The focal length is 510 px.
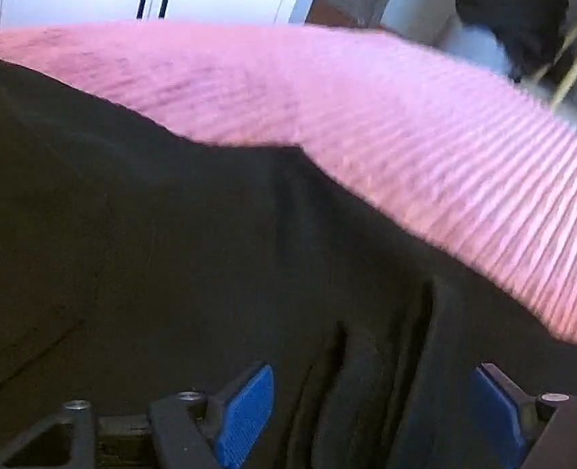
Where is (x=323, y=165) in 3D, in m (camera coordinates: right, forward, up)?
(0.021, 0.313, 0.042)

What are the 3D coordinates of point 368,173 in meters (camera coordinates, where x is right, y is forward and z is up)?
(0.051, 0.323, 0.039)

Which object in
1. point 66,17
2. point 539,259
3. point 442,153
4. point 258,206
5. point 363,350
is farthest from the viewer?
point 66,17

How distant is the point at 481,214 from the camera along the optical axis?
1.077 feet

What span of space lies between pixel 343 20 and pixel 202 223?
2.785m

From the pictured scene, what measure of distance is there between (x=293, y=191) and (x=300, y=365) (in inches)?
4.24

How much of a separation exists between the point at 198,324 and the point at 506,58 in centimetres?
194.5

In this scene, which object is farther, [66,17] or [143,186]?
[66,17]

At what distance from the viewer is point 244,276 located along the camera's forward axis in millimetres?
224

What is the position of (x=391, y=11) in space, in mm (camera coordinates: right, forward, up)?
(523, 2571, 1224)

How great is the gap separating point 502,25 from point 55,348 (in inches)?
78.33

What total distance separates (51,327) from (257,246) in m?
0.102

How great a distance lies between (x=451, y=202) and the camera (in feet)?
1.078

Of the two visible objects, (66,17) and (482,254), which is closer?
(482,254)

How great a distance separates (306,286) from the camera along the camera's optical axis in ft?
0.767

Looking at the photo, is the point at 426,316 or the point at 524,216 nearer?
the point at 426,316

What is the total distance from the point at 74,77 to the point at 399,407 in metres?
0.284

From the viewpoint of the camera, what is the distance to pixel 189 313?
202mm

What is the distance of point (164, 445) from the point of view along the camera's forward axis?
0.083m

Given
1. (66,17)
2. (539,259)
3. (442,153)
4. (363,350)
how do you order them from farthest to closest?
(66,17) → (442,153) → (539,259) → (363,350)

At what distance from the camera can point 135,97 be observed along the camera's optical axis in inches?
12.25

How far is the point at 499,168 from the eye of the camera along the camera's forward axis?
1.308 feet

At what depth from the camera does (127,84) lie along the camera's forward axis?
32.3 centimetres
